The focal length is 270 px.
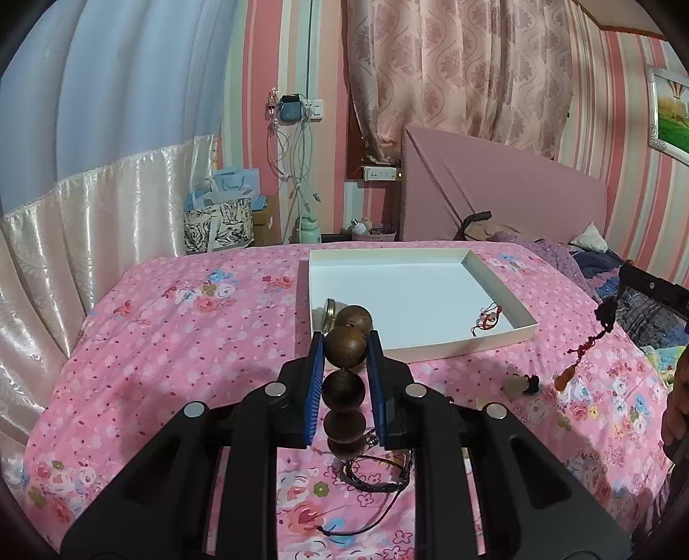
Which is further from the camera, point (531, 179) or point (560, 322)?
point (531, 179)

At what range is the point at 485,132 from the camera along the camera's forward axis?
107.9cm

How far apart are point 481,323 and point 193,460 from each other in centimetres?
40.7

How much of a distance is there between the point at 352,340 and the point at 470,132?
1.37 m

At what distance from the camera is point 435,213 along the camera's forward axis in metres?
1.12

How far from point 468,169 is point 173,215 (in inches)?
46.40

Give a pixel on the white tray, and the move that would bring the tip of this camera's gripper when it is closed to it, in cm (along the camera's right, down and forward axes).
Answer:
(501, 334), offset (21.2, 4.5, 17.4)

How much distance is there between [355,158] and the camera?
1080 millimetres

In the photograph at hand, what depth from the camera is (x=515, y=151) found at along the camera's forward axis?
1.10 m

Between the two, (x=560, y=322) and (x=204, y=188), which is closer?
(x=560, y=322)

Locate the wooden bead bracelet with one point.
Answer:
(345, 351)

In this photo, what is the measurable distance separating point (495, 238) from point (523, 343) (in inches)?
32.99

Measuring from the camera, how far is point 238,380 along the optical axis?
269mm

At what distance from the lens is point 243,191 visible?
0.96m

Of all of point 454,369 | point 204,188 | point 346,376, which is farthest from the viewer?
point 204,188

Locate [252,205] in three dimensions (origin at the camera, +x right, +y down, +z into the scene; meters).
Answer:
(-0.332, -0.251, 0.909)

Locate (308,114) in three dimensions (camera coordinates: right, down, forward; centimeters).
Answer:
(-14.3, -64.8, 93.4)

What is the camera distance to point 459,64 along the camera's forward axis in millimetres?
820

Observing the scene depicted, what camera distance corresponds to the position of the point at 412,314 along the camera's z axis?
382 millimetres
